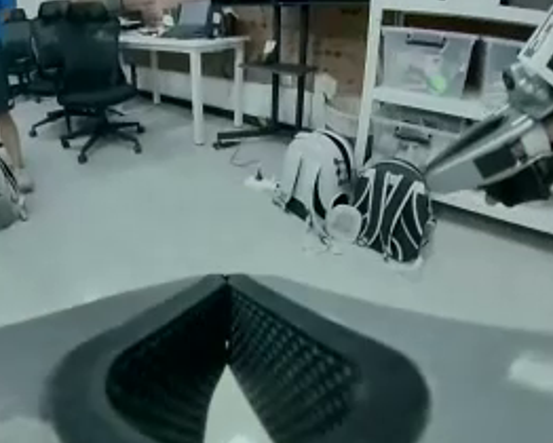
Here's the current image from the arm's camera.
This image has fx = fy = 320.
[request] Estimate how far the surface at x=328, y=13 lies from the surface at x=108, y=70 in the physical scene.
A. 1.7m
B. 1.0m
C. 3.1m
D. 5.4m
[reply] A
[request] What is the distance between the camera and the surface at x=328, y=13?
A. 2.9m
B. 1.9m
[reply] B
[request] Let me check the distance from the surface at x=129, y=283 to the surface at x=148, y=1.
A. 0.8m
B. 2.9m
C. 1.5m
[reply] B
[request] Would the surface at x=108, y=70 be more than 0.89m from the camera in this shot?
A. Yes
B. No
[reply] A
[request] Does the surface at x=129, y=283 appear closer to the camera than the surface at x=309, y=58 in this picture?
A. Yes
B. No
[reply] A
